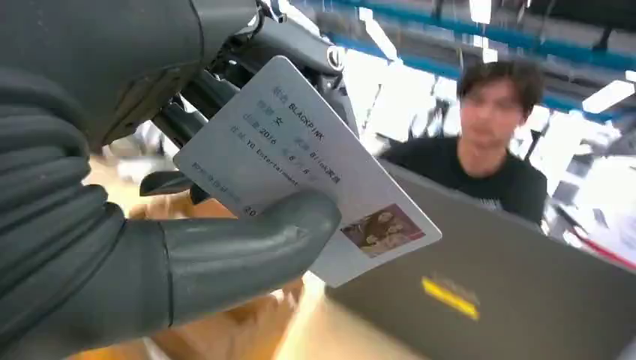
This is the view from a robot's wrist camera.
**What's the distance from my viewpoint to the point at x=394, y=337 in centimetres? Just the number.**
46.3

